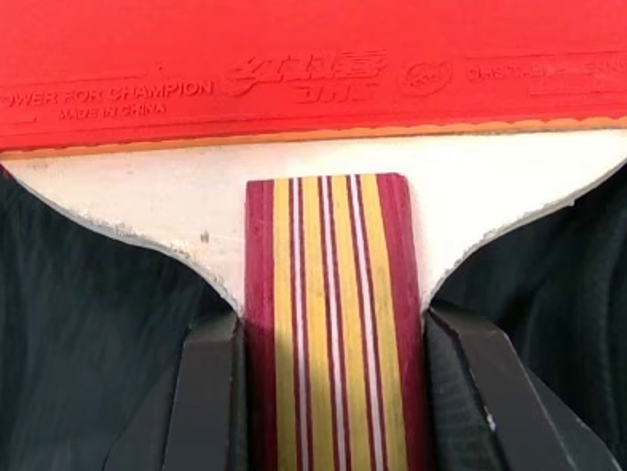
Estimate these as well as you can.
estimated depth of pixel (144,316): 12.8 cm.
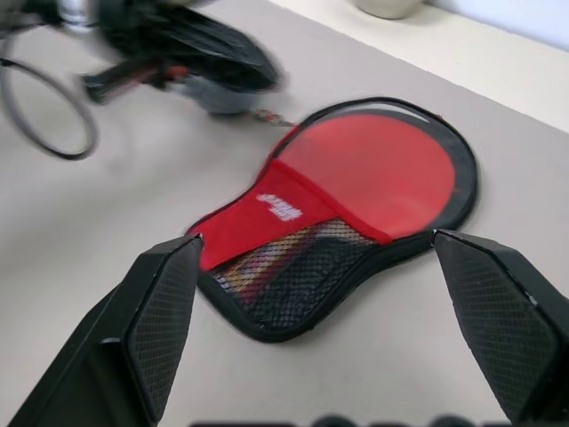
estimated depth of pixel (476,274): 8.3 cm.
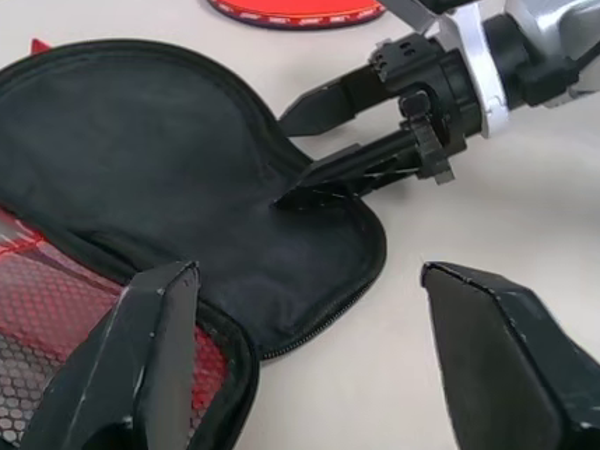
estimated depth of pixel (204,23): 46.4 cm.
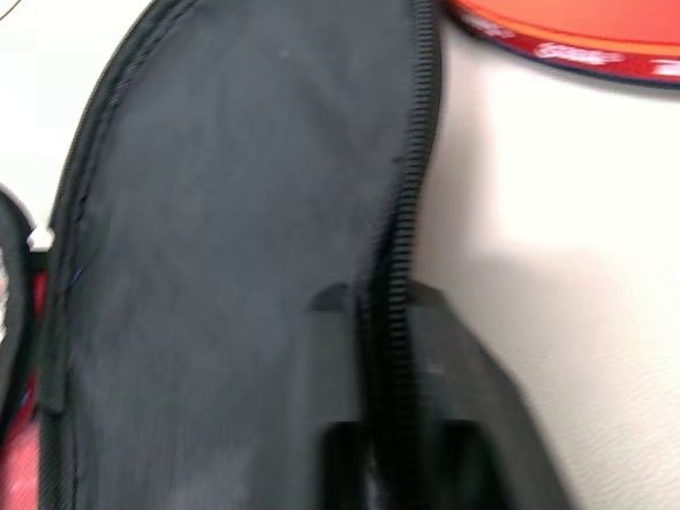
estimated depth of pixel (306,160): 13.5 cm.
